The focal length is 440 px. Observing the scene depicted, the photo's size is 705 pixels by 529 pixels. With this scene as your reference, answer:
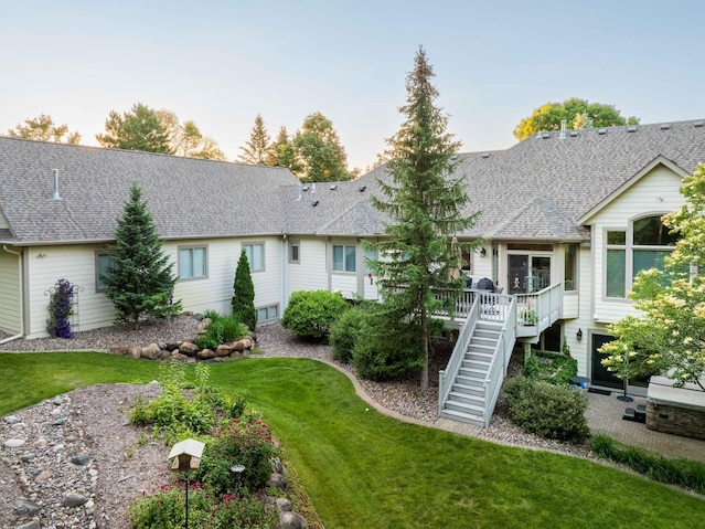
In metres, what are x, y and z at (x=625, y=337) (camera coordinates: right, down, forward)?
(5.41, 1.45, 8.72)

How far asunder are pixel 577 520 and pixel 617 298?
8.33 meters

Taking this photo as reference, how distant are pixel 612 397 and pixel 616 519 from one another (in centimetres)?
732

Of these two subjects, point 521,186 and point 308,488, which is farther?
point 521,186

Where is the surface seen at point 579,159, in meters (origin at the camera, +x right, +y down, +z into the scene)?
(8.84, -4.08, 17.08)

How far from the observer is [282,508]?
630cm

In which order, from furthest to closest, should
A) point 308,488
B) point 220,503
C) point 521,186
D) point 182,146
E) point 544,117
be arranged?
point 182,146 > point 544,117 > point 521,186 > point 308,488 > point 220,503

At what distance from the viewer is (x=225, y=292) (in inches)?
741

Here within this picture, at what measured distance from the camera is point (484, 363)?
37.8 ft

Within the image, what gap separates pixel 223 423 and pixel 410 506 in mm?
3583

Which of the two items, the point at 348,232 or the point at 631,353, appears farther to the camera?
the point at 348,232

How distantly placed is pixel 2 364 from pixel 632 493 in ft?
48.0

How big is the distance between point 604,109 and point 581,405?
33623 millimetres

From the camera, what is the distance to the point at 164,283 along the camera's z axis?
590 inches

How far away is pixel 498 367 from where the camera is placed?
11.1 metres

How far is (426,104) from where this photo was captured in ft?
36.3

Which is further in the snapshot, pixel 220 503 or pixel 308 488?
pixel 308 488

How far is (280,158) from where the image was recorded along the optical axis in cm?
4577

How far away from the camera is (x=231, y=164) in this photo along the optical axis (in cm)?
2322

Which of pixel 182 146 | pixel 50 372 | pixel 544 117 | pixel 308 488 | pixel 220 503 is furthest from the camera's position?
pixel 182 146

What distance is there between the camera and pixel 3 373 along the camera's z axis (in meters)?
10.8

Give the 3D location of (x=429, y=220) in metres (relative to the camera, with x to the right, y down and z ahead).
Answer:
(1.94, -1.11, 11.03)

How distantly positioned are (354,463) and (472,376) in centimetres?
429
